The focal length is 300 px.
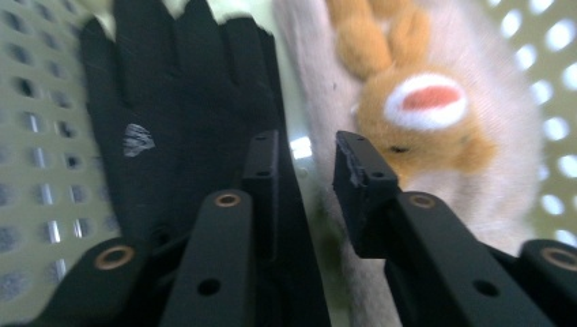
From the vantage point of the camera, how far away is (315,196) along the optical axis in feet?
0.474

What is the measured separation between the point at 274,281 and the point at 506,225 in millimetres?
93

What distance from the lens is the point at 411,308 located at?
0.063 m

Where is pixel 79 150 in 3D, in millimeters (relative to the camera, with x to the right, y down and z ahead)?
(-98, -6, 137)

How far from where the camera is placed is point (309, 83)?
14.4 cm

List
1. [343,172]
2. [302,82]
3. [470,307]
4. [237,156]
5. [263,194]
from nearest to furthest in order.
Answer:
[470,307]
[263,194]
[343,172]
[237,156]
[302,82]

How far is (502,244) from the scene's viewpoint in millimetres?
112

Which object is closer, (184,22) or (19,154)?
(19,154)

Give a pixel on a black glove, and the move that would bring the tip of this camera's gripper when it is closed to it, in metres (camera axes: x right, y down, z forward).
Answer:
(170,102), offset (-0.062, -0.029, 0.019)

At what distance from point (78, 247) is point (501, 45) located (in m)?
0.184

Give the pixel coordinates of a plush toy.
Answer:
[422, 102]

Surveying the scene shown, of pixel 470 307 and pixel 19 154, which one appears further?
pixel 19 154

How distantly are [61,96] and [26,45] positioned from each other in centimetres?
2.3

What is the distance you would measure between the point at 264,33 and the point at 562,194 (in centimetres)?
14.9

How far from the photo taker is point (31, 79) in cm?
12.4

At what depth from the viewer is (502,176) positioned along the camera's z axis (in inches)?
4.36

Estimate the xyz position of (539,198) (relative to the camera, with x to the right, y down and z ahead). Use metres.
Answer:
(0.094, 0.013, 0.110)

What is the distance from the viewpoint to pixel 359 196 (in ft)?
0.275

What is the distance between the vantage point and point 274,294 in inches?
4.60
